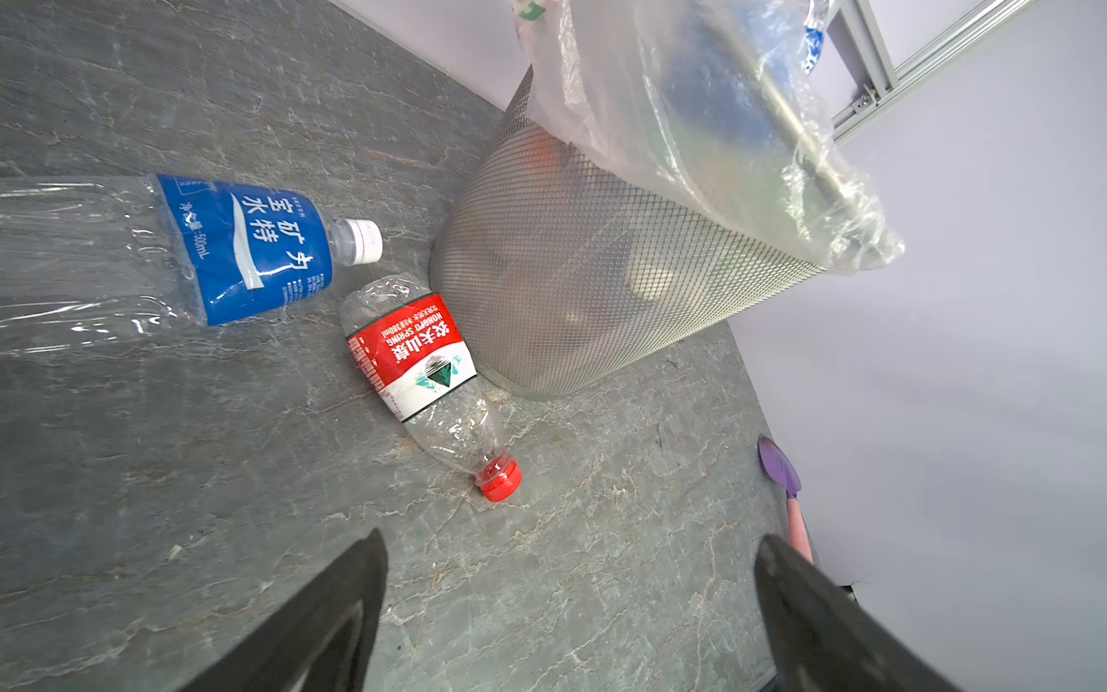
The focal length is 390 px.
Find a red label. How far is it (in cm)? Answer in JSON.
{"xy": [417, 330], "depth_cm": 26.9}
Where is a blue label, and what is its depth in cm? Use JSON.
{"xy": [255, 236], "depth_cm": 22.6}
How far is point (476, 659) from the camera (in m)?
0.26
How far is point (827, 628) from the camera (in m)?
0.07
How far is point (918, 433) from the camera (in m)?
0.63
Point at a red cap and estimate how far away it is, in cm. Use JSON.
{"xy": [501, 486], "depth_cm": 28.8}
